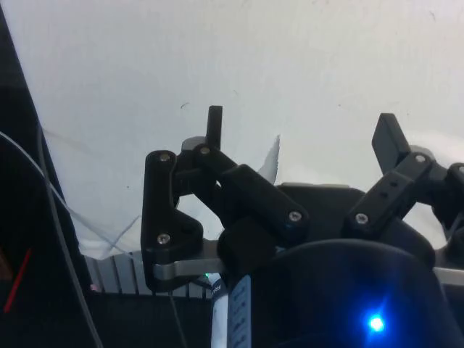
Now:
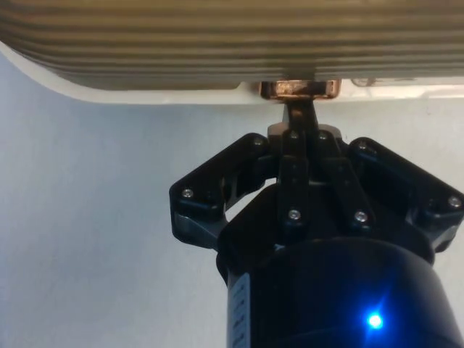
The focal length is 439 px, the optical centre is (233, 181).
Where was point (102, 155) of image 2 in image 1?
out of view
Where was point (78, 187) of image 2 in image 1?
out of view
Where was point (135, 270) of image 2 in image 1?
[119, 23]
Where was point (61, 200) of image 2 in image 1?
out of view
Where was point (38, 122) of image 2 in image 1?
out of view
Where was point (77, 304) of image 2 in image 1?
[80, 58]
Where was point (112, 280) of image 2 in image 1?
[102, 34]
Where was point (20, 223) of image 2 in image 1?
out of view
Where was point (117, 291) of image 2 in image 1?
[109, 43]
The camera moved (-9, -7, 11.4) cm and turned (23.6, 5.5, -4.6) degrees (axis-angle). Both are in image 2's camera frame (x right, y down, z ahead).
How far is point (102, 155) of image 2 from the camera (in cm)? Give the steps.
In image 1: out of view, so can't triangulate
Estimated depth ≈ 42.3 cm
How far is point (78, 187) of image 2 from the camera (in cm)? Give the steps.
In image 1: out of view, so can't triangulate
Estimated depth ≈ 43.6 cm
